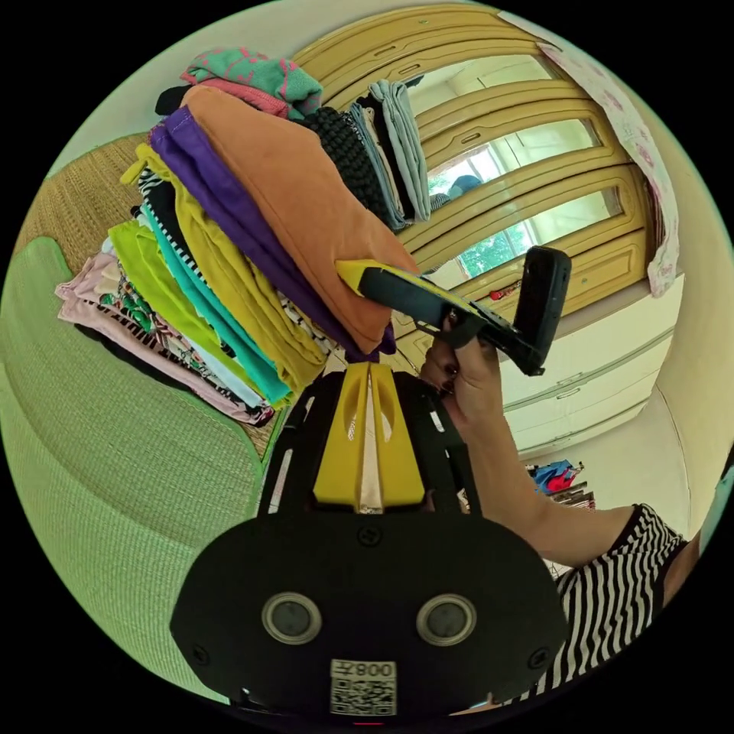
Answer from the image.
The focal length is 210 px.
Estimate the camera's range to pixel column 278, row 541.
4.4 centimeters.
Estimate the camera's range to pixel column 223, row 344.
25.4 centimeters.
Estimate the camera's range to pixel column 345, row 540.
4.6 centimeters.
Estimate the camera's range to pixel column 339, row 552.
4.3 centimeters.
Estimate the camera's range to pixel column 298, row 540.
4.5 centimeters.
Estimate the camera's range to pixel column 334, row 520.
5.1 centimeters.
